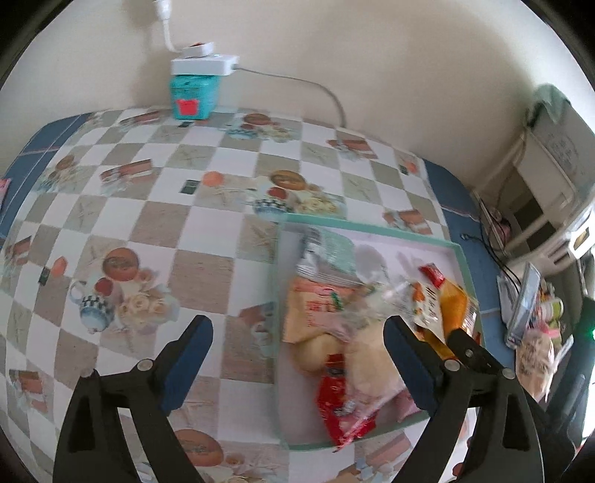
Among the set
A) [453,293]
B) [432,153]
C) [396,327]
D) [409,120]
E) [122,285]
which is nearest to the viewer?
[396,327]

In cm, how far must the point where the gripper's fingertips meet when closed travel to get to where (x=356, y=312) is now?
4.9

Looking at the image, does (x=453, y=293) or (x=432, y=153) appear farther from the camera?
(x=432, y=153)

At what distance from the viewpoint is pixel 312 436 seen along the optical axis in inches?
6.54

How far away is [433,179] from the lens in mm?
440

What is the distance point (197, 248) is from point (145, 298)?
7.8cm

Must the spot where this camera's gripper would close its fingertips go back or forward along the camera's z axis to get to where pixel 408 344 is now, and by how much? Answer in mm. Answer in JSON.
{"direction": "back", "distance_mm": 47}

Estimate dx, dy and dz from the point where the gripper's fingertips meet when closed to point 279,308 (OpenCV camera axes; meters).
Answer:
(-0.017, 0.017, 0.089)

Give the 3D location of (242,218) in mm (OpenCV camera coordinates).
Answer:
(-64, -43, 262)

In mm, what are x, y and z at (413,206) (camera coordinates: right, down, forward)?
(206, -88, 360)

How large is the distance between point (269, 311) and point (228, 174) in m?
0.19

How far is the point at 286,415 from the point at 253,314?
0.10m

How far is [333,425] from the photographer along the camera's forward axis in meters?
0.14

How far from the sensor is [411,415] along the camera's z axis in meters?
0.18

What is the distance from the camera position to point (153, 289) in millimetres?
197

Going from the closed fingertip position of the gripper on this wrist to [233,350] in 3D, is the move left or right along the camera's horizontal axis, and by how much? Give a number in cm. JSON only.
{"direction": "left", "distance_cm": 5.8}

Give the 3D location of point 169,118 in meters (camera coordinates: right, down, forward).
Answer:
(-0.245, -0.265, 0.332)

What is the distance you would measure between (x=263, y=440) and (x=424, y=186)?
0.50 meters

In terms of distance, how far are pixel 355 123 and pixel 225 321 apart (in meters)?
0.46

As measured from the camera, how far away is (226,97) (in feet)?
1.20

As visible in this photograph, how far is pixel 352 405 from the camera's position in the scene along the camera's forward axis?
13.9 cm

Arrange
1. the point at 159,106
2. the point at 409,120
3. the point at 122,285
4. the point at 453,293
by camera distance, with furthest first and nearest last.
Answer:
1. the point at 409,120
2. the point at 159,106
3. the point at 453,293
4. the point at 122,285

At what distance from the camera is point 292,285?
0.707 feet

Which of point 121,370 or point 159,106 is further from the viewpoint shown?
point 159,106

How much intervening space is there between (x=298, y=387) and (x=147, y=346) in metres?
0.15

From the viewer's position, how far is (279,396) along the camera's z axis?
180 millimetres

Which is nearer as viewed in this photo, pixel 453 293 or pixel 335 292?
pixel 335 292
